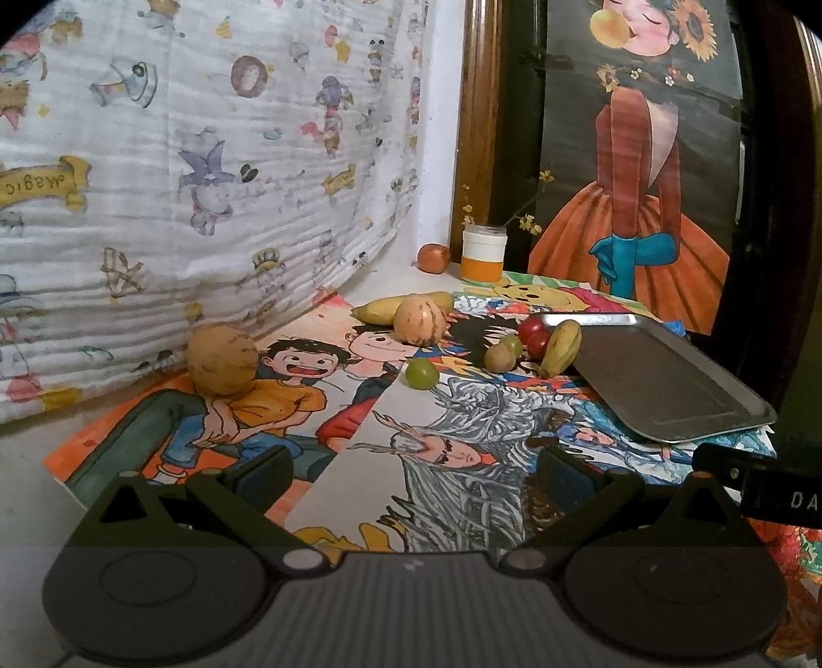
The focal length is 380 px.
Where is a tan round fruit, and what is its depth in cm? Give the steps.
Location: (421, 323)
Endpoints: (395, 311), (445, 329)
Span in pixels = √((445 − 395)² + (329 − 311)²) = 53 px
Actual span ≈ 5.2 cm
Distance = focal length × actual span / span in pixels = 380 × 5.2 / 53 = 37.3 cm
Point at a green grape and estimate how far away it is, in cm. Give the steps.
Location: (421, 372)
Endpoints: (405, 374), (438, 374)
Span in pixels = 438 − 405 = 33 px
Actual span ≈ 2.6 cm
Distance = focal length × actual span / span in pixels = 380 × 2.6 / 33 = 29.9 cm
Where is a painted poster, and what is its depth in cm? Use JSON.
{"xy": [643, 135], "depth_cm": 73.6}
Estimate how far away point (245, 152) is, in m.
0.229
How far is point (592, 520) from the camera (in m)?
0.070
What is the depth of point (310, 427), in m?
0.237
